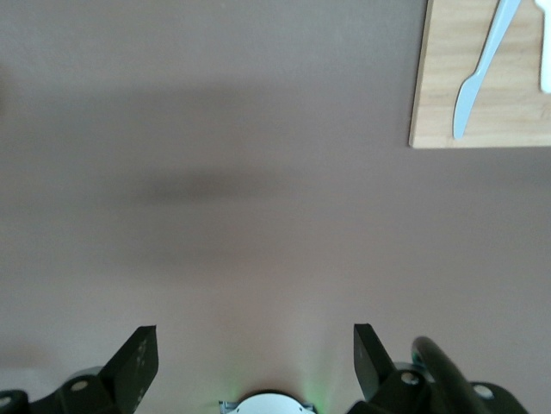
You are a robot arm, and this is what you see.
Input: can u tell if the wooden cutting board at pixel (x=511, y=111) is left or right of gripper
Output: right
Input: if the hand moves 20 inches straight ahead, does it still fall short of the wooden cutting board at pixel (x=511, y=111)
(yes/no)
Output: no
Input: Check the wrist cam and decide if the hand goes up or down to aim at the wooden cutting board at pixel (x=511, y=111).
Output: up
